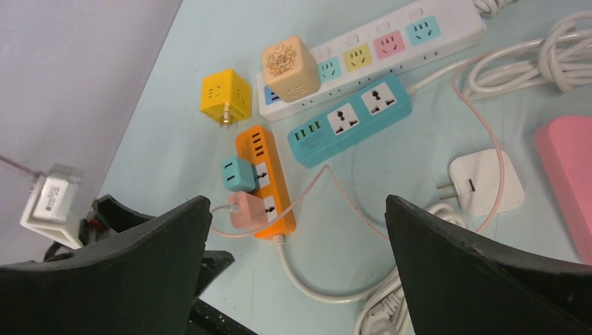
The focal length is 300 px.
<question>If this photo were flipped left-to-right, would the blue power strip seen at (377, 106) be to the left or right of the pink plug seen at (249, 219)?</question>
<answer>Left.</answer>
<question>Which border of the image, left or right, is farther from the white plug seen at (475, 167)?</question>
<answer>Left.</answer>
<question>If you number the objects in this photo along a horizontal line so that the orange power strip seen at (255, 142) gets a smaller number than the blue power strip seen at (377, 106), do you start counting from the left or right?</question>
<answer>Left.</answer>
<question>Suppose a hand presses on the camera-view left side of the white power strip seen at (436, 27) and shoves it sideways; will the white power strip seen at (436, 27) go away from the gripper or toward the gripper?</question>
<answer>Away from the gripper.</answer>
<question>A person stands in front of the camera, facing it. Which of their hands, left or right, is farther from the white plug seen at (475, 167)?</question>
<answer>Right.</answer>
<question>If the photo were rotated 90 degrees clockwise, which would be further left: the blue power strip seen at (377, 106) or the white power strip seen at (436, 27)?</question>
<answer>The blue power strip.</answer>
